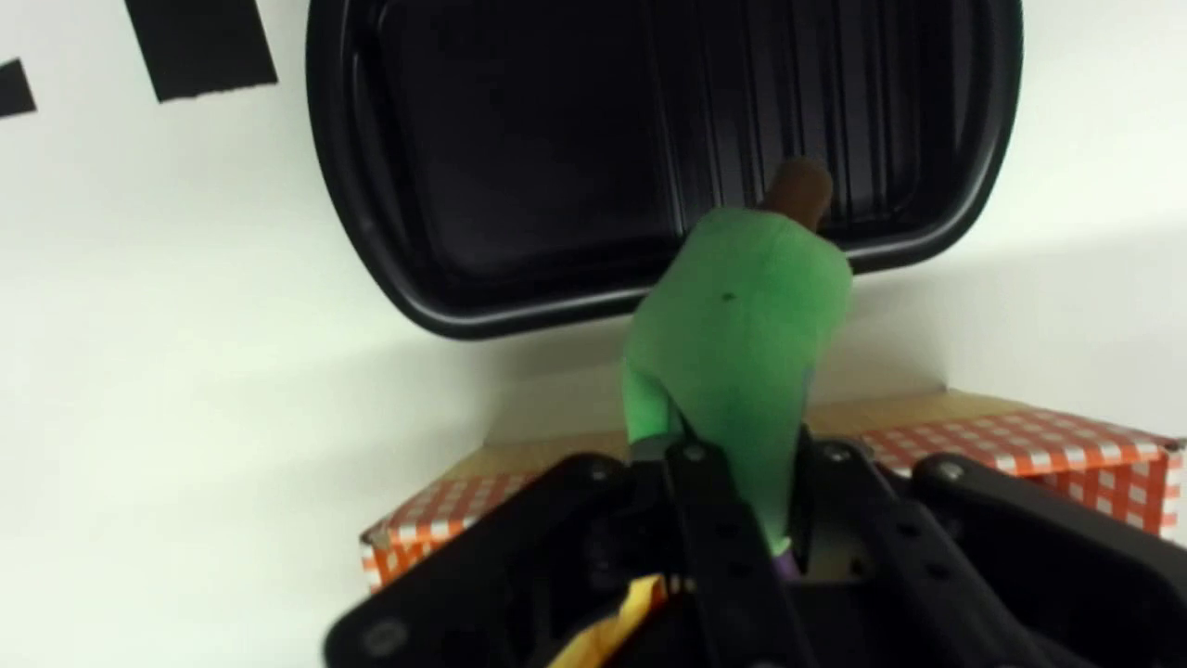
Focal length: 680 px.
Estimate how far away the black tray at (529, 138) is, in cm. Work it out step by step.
True size ≈ 25.7 cm
Opposite edges: (322, 170), (999, 170)
Size in the image = 999 − 322 = 677 px
Depth = focal length × true size / size in the image = 680 × 25.7 / 677 = 25.8 cm
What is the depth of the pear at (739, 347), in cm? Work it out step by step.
True size ≈ 4.7 cm
Opposite edges: (631, 320), (816, 366)
Size in the image = √((816 − 631)² + (366 − 320)²) = 191 px
Depth = focal length × true size / size in the image = 680 × 4.7 / 191 = 16.7 cm
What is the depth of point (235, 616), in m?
0.361
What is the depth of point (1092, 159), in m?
0.285
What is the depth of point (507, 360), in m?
0.316
